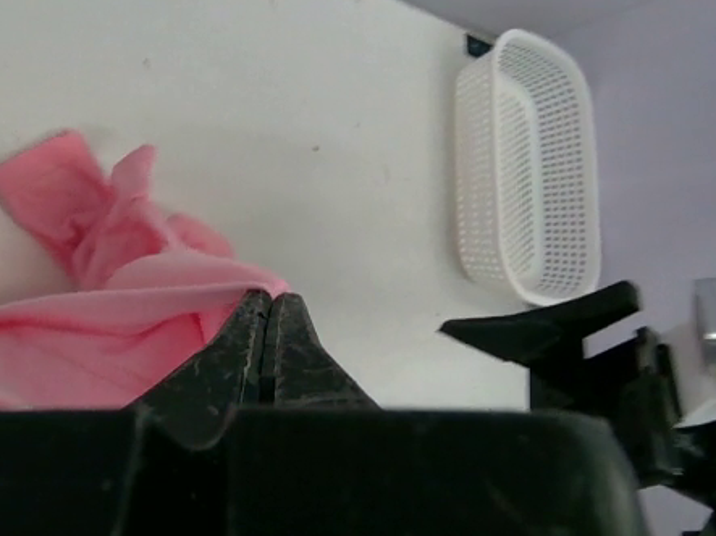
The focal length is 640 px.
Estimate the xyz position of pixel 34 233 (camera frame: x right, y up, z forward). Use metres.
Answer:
(-0.258, 0.027, 0.483)

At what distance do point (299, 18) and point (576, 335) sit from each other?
1.513ft

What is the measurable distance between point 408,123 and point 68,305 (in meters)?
0.505

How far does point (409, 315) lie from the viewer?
0.780m

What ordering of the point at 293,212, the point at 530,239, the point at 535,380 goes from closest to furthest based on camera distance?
the point at 535,380, the point at 293,212, the point at 530,239

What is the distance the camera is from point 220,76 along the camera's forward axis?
2.014 ft

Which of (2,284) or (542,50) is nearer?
(2,284)

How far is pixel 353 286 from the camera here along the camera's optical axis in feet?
2.360

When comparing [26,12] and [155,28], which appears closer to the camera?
[26,12]

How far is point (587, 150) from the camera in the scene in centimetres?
93.9

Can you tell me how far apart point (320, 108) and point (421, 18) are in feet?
0.772

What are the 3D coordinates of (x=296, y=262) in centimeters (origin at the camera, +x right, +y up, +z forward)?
(-6.5, 0.6, 66.7)

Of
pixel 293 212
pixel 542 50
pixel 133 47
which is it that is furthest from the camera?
pixel 542 50

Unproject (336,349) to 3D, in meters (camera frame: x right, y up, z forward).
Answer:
(-0.024, -0.088, 0.698)

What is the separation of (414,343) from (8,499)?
759 mm

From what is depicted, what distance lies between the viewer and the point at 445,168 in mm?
845

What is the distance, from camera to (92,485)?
33 millimetres

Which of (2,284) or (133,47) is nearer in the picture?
(2,284)

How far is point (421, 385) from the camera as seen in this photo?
0.787m

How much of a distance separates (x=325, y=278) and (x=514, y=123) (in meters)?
0.442

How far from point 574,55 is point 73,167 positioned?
77.2 cm

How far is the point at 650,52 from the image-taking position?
89.4cm

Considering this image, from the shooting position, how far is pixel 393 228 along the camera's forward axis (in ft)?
2.523
